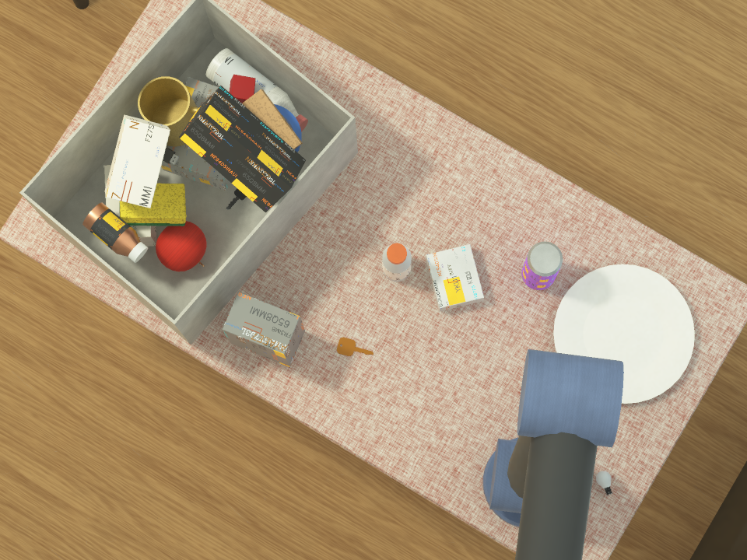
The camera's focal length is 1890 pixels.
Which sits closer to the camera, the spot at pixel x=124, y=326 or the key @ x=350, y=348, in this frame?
The key @ x=350, y=348
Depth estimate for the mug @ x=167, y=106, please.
Around 2.91 m
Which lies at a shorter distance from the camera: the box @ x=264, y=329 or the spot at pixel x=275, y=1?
The box @ x=264, y=329
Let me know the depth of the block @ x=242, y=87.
Around 2.82 m
